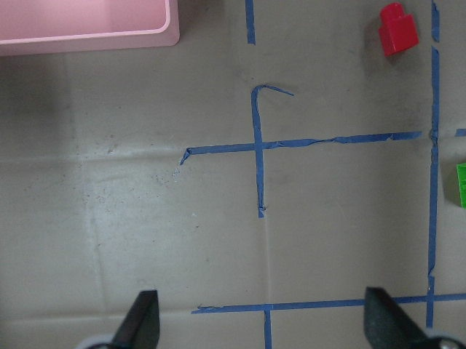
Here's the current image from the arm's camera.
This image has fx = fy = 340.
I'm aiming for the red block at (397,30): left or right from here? Right.
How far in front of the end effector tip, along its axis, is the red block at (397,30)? About 27.0 centimeters.
